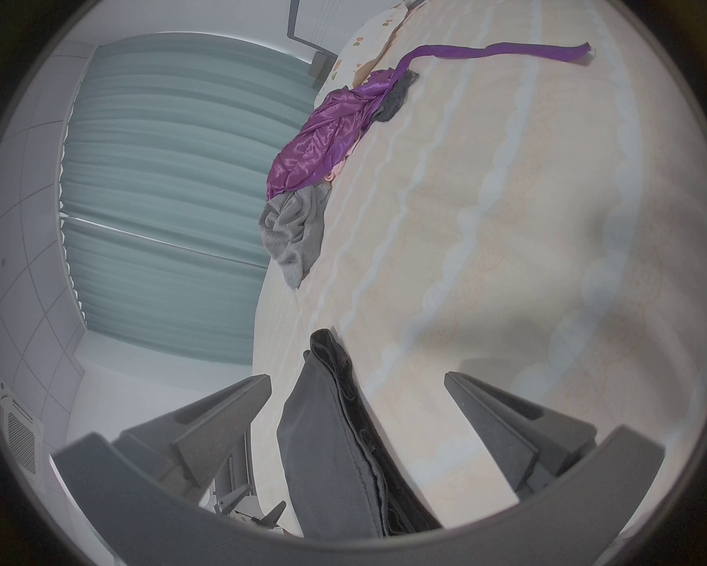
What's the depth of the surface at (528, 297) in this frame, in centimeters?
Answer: about 7.1 cm
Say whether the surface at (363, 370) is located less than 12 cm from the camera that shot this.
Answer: no
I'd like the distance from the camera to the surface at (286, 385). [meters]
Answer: about 0.361 m
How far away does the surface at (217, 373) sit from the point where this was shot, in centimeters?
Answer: about 205.1 cm
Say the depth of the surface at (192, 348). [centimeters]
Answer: about 189.7 cm
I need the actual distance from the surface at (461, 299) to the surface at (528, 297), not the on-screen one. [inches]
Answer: about 1.5 in
